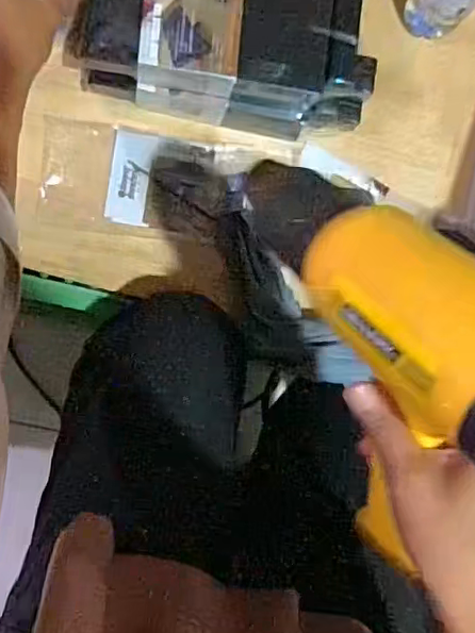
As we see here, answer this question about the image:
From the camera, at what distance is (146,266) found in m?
0.56

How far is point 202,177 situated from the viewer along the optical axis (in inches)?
22.16

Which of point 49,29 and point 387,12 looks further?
point 387,12

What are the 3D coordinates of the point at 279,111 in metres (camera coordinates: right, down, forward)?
(0.037, -0.190, 0.575)

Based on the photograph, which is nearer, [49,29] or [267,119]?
[49,29]

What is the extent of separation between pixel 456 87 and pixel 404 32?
77 millimetres

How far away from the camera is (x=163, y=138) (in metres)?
0.57

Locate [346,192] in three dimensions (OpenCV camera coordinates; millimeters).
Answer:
(105, -120, 603)

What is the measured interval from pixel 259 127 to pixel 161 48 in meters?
0.12

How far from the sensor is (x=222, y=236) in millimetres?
557

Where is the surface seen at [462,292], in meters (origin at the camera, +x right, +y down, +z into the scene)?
(0.104, -0.011, 0.290)

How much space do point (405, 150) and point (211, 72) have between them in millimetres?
223

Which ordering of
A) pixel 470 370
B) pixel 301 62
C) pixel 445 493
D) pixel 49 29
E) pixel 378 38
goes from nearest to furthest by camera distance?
pixel 470 370 → pixel 445 493 → pixel 49 29 → pixel 301 62 → pixel 378 38

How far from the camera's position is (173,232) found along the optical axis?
0.56m

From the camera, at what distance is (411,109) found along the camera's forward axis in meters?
0.63

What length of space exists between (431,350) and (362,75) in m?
0.36

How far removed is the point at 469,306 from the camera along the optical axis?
0.932 feet

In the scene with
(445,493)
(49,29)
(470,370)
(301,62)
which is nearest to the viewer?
(470,370)

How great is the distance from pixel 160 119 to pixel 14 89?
19.2 centimetres

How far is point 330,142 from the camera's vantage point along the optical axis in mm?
604

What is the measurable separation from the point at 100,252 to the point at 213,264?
10.6cm

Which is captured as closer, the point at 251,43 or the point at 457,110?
the point at 251,43

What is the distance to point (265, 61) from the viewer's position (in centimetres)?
56.1
